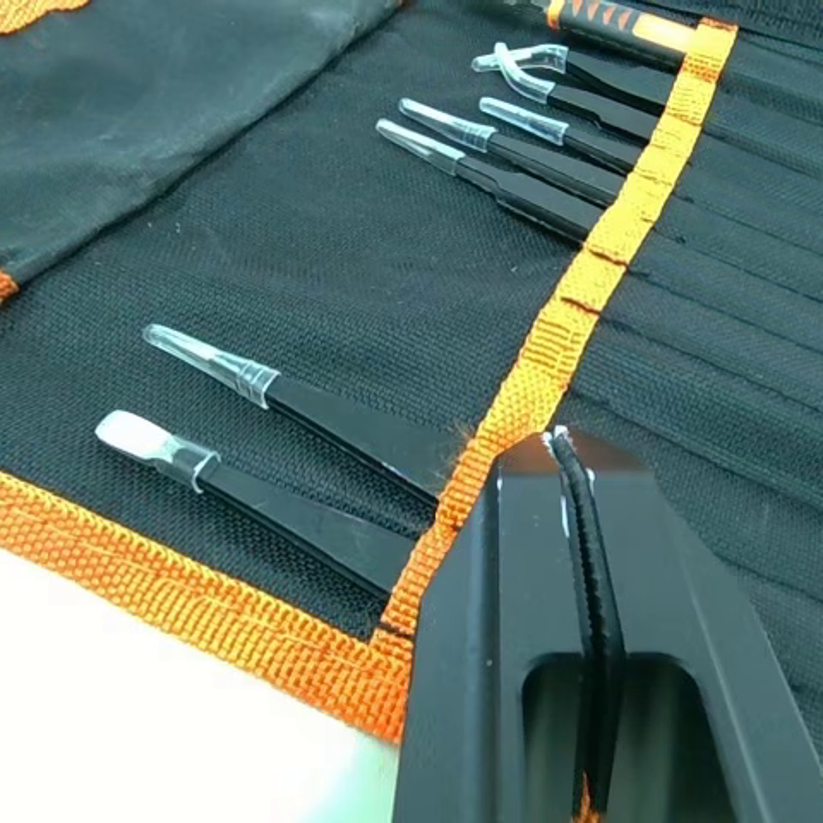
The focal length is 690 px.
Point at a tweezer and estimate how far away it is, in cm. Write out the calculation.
Pixel: (587, 180)
Endpoints: (399, 103), (616, 193)
Span in pixels = sqrt((616 - 399)^2 + (193 - 103)^2) = 235 px
Physical span ≈ 5.4 cm
Distance = focal length * physical span / span in pixels = 690 * 5.4 / 235 = 15.9 cm
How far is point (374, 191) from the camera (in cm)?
14.4
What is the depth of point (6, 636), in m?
0.091
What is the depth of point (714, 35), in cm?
16.9
